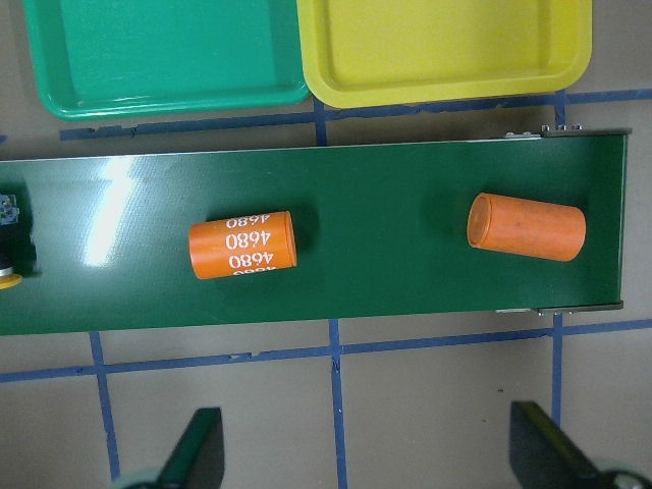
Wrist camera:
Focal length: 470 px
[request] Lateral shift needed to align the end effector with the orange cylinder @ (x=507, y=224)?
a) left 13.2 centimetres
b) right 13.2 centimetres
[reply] b)
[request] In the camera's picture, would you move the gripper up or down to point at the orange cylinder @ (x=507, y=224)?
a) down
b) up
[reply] b)
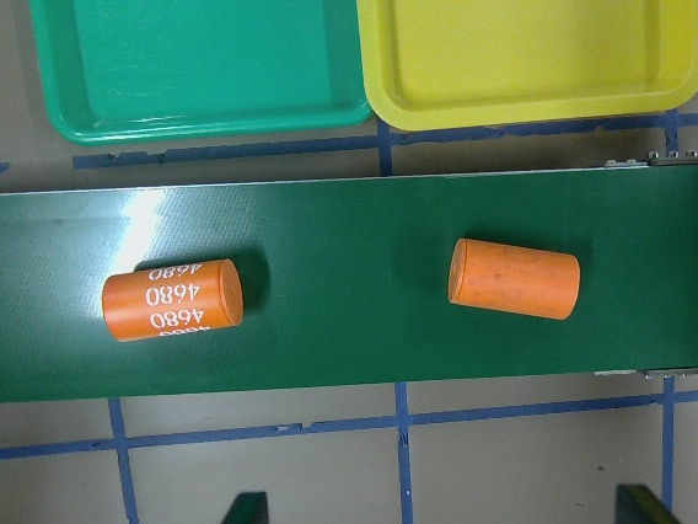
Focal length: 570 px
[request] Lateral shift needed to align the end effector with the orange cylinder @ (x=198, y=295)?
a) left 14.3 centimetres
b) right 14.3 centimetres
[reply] a)
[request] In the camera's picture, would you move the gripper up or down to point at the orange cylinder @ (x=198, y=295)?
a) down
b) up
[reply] b)
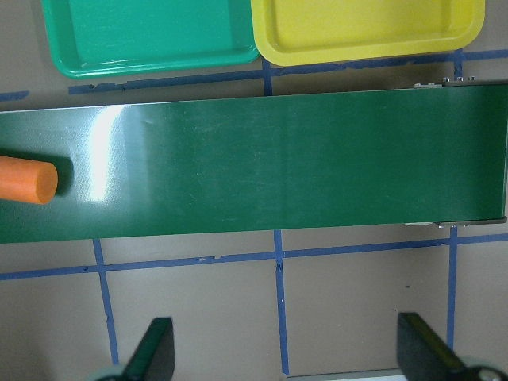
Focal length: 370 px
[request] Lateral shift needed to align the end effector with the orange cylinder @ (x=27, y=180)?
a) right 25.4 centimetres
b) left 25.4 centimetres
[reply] b)
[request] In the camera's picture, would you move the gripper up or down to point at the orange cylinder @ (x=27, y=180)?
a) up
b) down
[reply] a)
